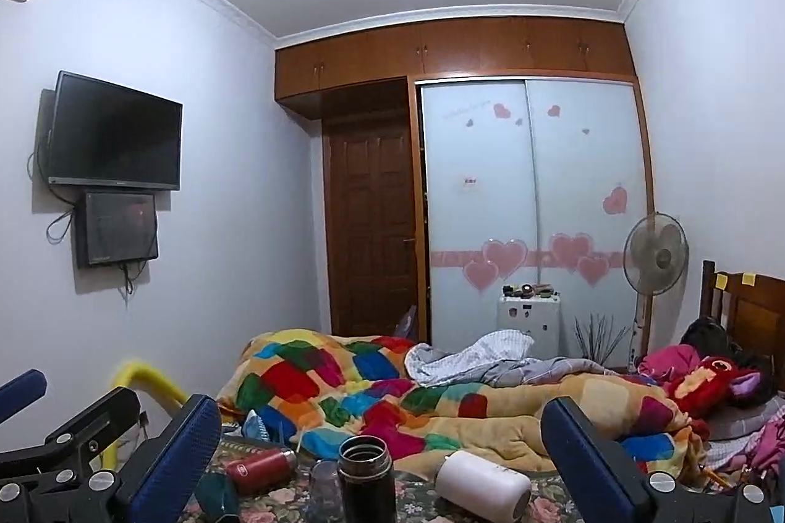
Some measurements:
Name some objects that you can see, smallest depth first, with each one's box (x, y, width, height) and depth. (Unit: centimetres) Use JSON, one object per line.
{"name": "red tumbler", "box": [225, 449, 72, 47], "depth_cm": 58.4}
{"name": "colorful patchwork blanket", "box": [218, 329, 485, 153], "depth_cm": 109.4}
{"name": "black wall-mounted television", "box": [42, 71, 140, 119], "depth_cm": 111.2}
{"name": "electric fan", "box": [624, 212, 65, 85], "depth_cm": 153.0}
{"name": "wooden door", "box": [579, 20, 56, 55], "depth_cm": 181.0}
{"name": "wooden door", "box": [525, 17, 61, 54], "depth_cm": 191.3}
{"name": "wooden door", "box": [477, 17, 53, 55], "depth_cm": 201.0}
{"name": "wooden door", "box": [421, 19, 59, 54], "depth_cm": 211.3}
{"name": "wooden door", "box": [363, 23, 60, 57], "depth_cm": 222.2}
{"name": "wooden door", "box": [316, 33, 56, 56], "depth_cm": 233.2}
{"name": "wooden door", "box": [275, 43, 45, 56], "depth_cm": 242.9}
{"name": "wooden door", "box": [325, 114, 92, 222], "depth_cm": 310.9}

